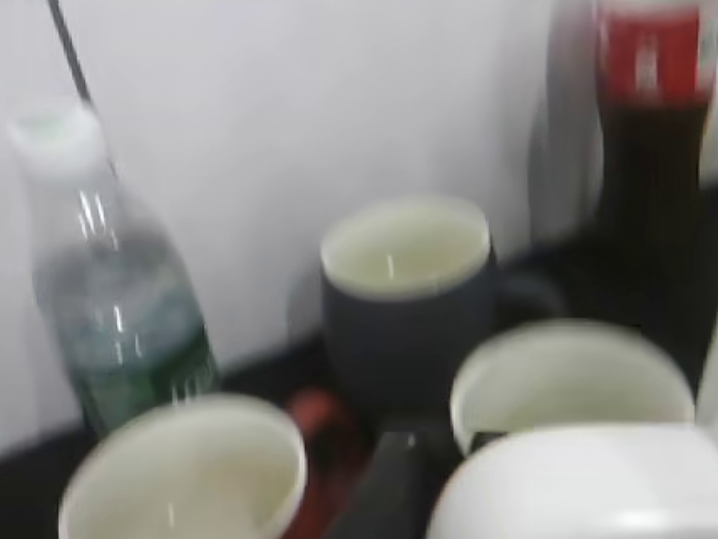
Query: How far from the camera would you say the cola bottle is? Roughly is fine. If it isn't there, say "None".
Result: 39cm.
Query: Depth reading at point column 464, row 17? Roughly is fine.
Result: 41cm.
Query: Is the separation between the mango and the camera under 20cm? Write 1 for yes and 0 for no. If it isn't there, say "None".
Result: None
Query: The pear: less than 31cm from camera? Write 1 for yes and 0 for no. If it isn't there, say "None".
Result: None
